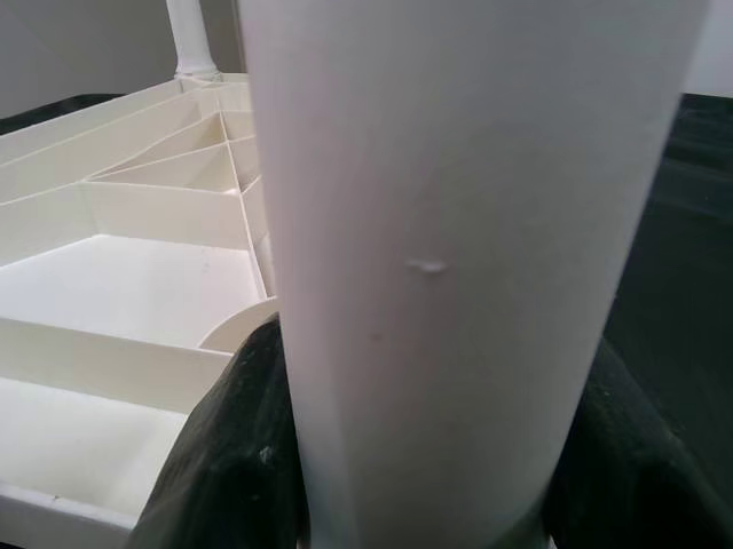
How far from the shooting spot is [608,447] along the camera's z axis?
5.5 centimetres

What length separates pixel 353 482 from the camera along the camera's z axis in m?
0.057

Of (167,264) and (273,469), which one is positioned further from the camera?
(167,264)

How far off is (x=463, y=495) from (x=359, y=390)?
0.019m

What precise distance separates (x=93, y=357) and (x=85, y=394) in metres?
0.019

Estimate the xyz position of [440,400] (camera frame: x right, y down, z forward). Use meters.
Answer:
(0.008, 0.014, 0.051)

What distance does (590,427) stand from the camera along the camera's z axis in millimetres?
57

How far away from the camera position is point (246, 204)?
0.241m

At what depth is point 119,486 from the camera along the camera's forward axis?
0.468 feet

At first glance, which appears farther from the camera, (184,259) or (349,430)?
(184,259)

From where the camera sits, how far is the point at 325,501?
61 mm

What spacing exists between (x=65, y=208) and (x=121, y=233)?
31mm

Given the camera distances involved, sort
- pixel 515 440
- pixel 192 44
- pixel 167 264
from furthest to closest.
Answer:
pixel 192 44
pixel 167 264
pixel 515 440

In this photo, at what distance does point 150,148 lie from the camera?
0.951 ft

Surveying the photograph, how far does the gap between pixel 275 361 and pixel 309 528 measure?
0.024 m

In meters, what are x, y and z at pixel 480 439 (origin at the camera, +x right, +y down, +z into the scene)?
(0.013, 0.019, 0.052)

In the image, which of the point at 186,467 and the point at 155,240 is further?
the point at 155,240

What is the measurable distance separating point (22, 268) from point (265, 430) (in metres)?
0.249

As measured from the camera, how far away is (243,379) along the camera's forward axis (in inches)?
2.44

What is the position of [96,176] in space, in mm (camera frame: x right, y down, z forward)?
(-150, -52, 256)

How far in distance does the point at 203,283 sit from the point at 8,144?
0.173 metres

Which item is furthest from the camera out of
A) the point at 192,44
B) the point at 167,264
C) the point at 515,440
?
the point at 192,44

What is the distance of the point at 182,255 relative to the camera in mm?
248
